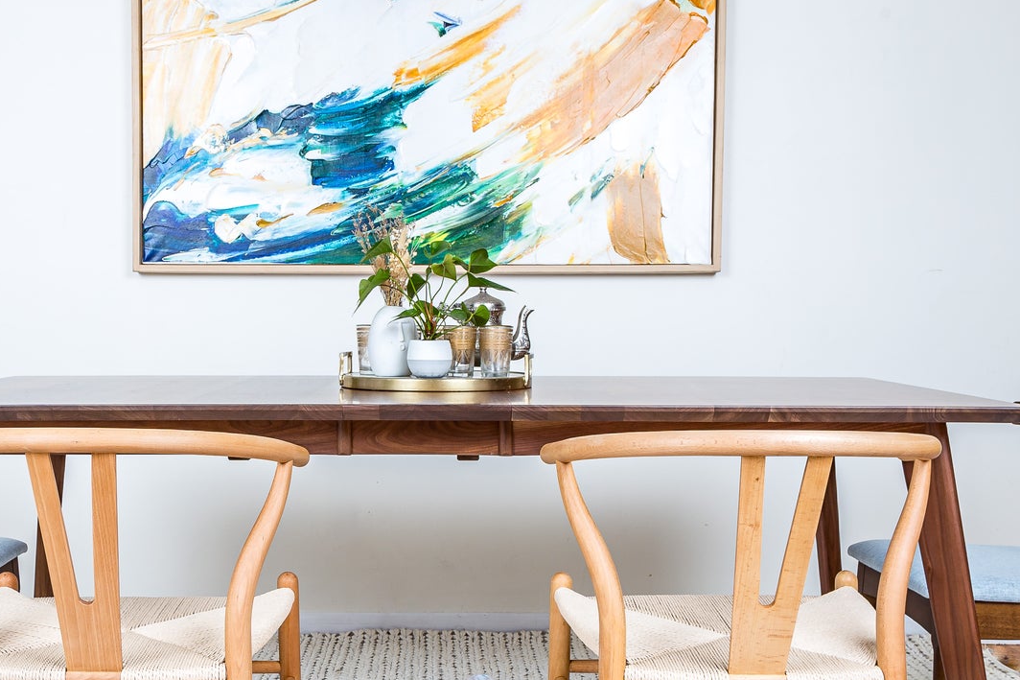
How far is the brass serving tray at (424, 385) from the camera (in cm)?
198.7
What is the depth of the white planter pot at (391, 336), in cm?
212.5
